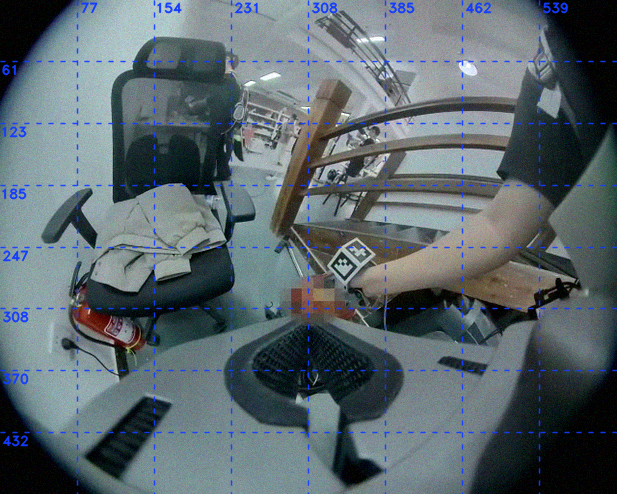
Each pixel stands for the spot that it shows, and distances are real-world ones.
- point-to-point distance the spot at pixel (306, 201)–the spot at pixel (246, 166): 4.8 feet
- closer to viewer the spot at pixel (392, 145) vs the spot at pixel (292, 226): the spot at pixel (392, 145)
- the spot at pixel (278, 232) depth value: 4.5 feet
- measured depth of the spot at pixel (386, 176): 6.1 feet
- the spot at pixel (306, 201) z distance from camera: 7.7 feet
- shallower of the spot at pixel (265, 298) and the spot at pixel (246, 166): the spot at pixel (265, 298)
